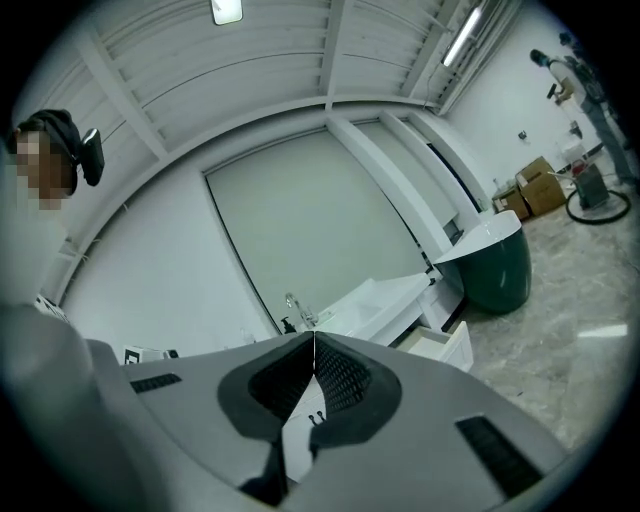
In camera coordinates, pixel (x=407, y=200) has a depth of 125.2 cm.
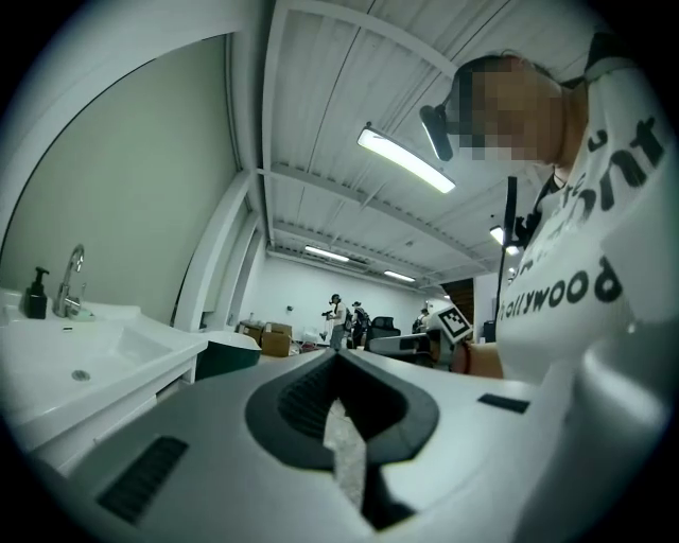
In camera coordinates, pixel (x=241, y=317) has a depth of 299.5 cm.
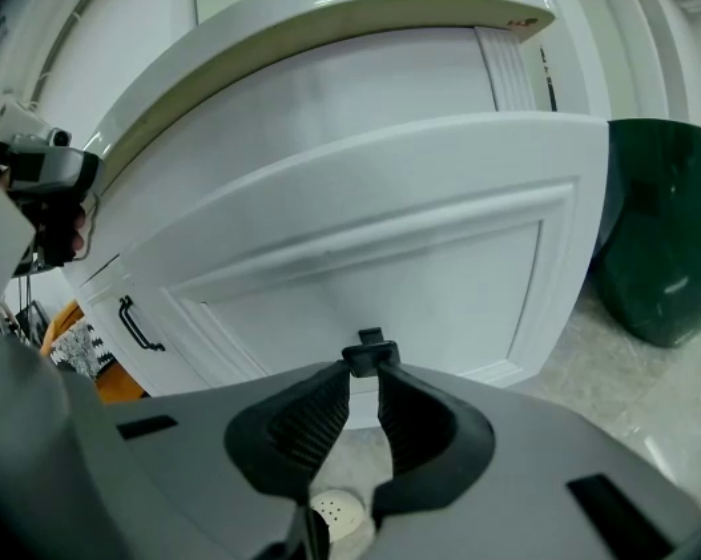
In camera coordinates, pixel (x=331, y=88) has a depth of 11.0 cm.
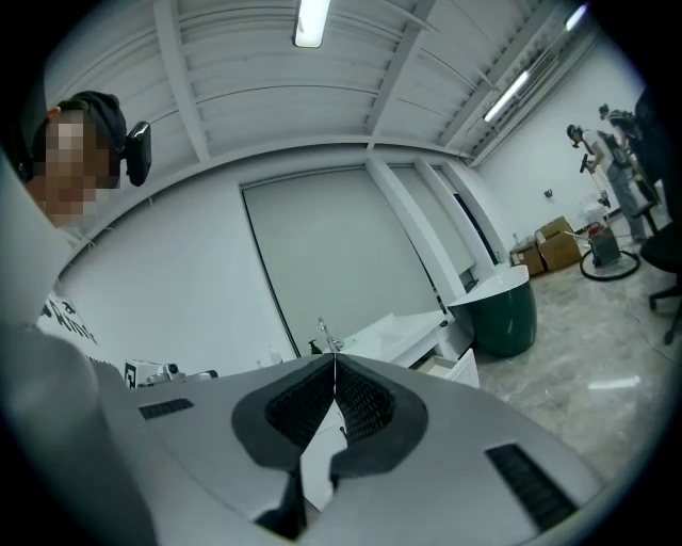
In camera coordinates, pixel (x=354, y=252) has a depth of 148.5 cm.
